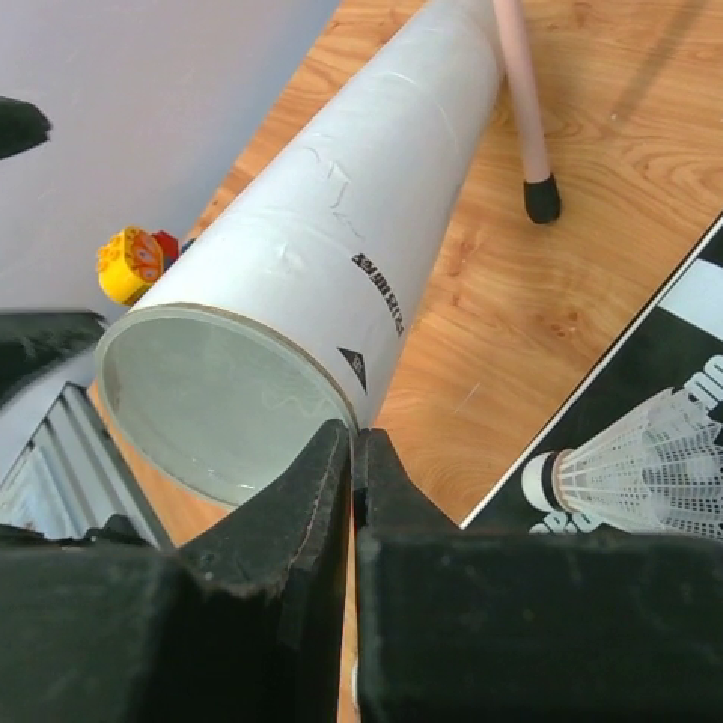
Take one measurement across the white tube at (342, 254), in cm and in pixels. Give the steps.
Actual span ≈ 5.8 cm
Edges: (261, 175), (411, 320)
Span in the image = √((411 − 261)² + (320 − 175)²) = 209 px
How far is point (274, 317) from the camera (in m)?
0.135
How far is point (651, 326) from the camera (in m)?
0.296
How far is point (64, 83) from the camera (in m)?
0.551
